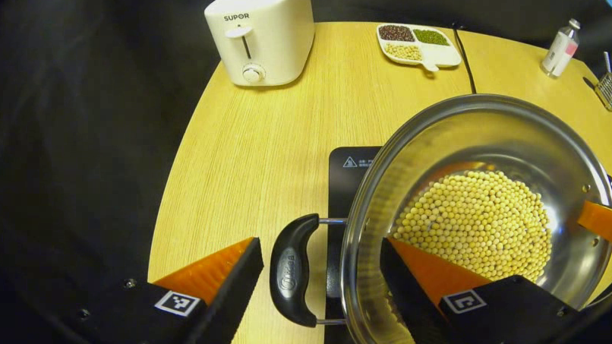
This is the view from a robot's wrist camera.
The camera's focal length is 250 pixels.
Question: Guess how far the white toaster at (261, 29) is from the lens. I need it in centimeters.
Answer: 24.1

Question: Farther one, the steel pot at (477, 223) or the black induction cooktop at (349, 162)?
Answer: black induction cooktop

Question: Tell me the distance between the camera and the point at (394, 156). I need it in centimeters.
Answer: 13.0

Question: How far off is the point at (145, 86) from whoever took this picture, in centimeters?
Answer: 33.4

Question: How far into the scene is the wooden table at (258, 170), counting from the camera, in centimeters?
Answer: 27.8

